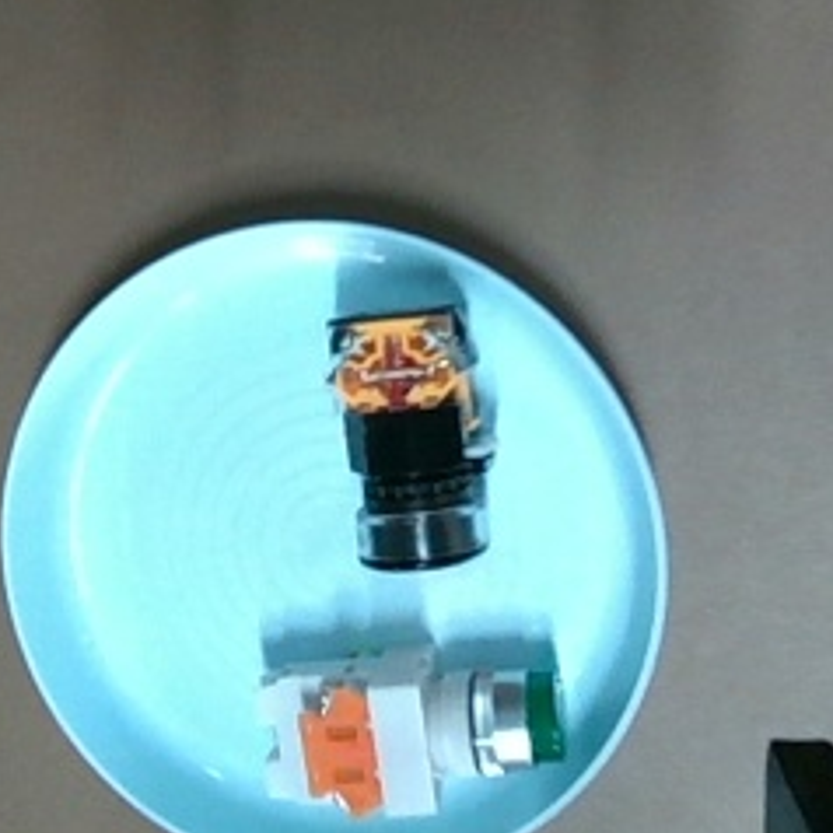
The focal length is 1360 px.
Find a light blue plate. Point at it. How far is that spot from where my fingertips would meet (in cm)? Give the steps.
Where the fingertips would meet: pixel (374, 776), depth ~ 16.4 cm
Light blue plate: pixel (155, 526), depth ~ 38.6 cm
Forward = object depth - fingertip depth = 38.6 - 16.4 = 22.2 cm
Right of the fingertips ~ -7.6 cm
Down from the fingertips ~ 1.3 cm
Total distance = sqrt(forward**2 + right**2 + down**2) = sqrt(22.2**2 + (-7.6)**2 + 1.3**2) = 23.5 cm
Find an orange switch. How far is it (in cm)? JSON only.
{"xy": [404, 449], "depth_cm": 34.7}
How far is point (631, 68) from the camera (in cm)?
35.5
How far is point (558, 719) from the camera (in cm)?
36.2
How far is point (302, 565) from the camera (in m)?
0.382
